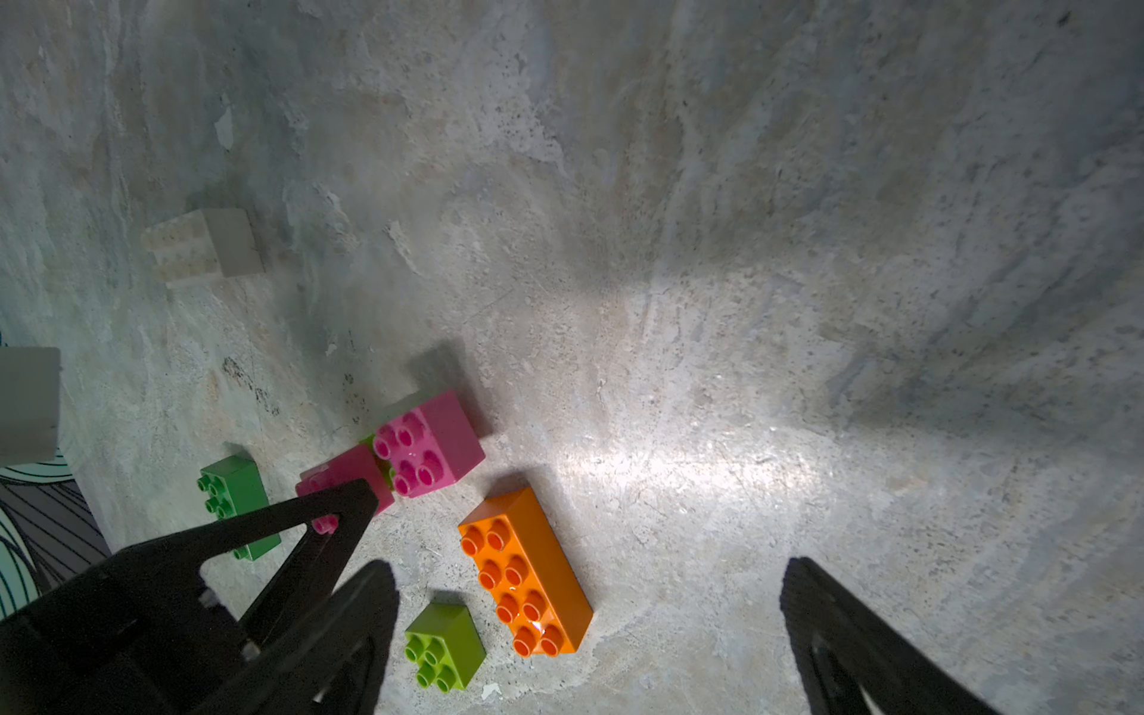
Query: A horizontal line sweeps up the photo from the bottom edge. Which of the orange brick located at (x=526, y=577) or the pink brick located at (x=431, y=448) does it touch first?
A) the pink brick
B) the orange brick
Result: B
Query: Suppose you tipped the photo onto its side so its top edge faced right. Which of the pink brick located at (x=431, y=448) or the orange brick located at (x=526, y=577) would sit nearer the left edge?
A) the pink brick
B) the orange brick
Result: B
